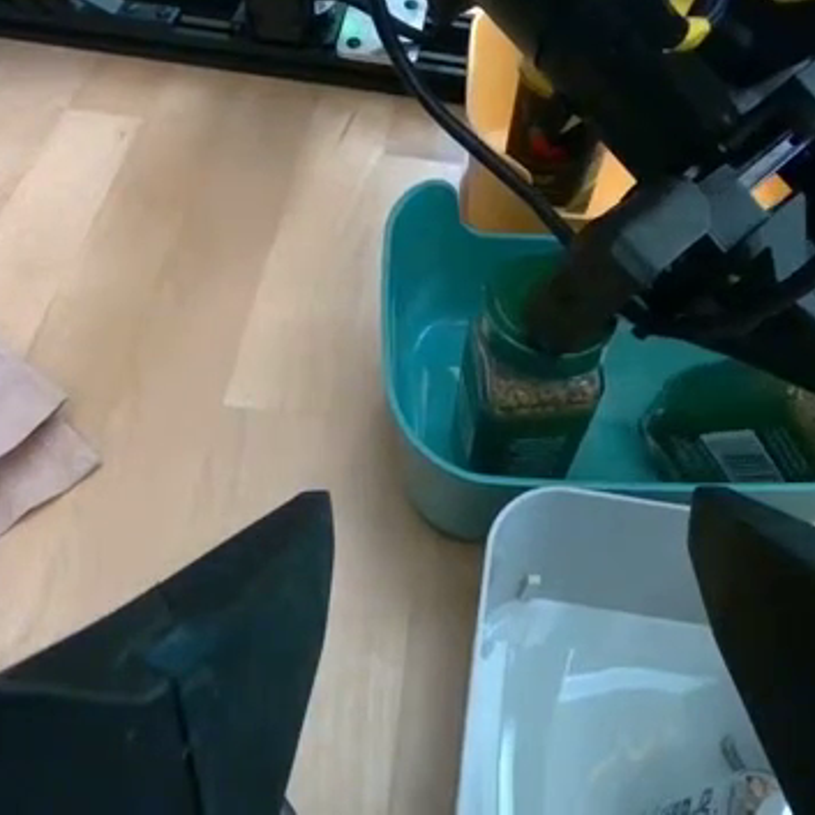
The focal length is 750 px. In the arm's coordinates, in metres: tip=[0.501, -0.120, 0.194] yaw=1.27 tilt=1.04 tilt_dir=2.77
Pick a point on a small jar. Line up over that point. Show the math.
Small jar: pixel (735, 425)
Spot straight below the gripper: (404, 790)
Offset right in the image ≈ 0.120 m
Offset up in the image ≈ 0.119 m
Image right, in the arm's axes = (cos(yaw), sin(yaw)) = (cos(1.27), sin(1.27)) = (0.296, 0.955)
Image up, in the arm's axes = (-sin(yaw), cos(yaw)) = (-0.955, 0.296)
Move = offset right · image right + offset up · image up = 0.120 · (0.296, 0.955) + 0.119 · (-0.955, 0.296) = (-0.078, 0.150) m
New position = tip + move = (0.501, -0.120) + (-0.078, 0.150) = (0.423, 0.030) m
Length of the move = √((-0.078)² + 0.150²) = 0.169 m
Lined up before moving (within 0.02 m)? 0.169 ≥ 0.02, so no
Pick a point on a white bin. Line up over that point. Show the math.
White bin: pixel (603, 698)
Spot straight below the gripper: (404, 790)
Offset right in the image ≈ 0.073 m
Offset up in the image ≈ 0.031 m
Image right, in the arm's axes = (cos(yaw), sin(yaw)) = (cos(1.27), sin(1.27)) = (0.296, 0.955)
Image up, in the arm's axes = (-sin(yaw), cos(yaw)) = (-0.955, 0.296)
Move = offset right · image right + offset up · image up = 0.073 · (0.296, 0.955) + 0.031 · (-0.955, 0.296) = (-0.008, 0.079) m
New position = tip + move = (0.501, -0.120) + (-0.008, 0.079) = (0.493, -0.041) m
Length of the move = √((-0.008)² + 0.079²) = 0.079 m
Lined up before moving (within 0.02 m)? 0.079 ≥ 0.02, so no
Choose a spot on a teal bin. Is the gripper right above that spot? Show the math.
Teal bin: pixel (444, 257)
Spot straight below the gripper: (404, 790)
Offset right in the image ≈ 0.007 m
Offset up in the image ≈ 0.207 m
Image right, in the arm's axes = (cos(yaw), sin(yaw)) = (cos(1.27), sin(1.27)) = (0.296, 0.955)
Image up, in the arm's axes = (-sin(yaw), cos(yaw)) = (-0.955, 0.296)
Move = offset right · image right + offset up · image up = 0.007 · (0.296, 0.955) + 0.207 · (-0.955, 0.296) = (-0.196, 0.068) m
New position = tip + move = (0.501, -0.120) + (-0.196, 0.068) = (0.305, -0.052) m
Length of the move = √((-0.196)² + 0.068²) = 0.207 m
Lined up (within 0.02 m)? 0.207 ≥ 0.02, so no
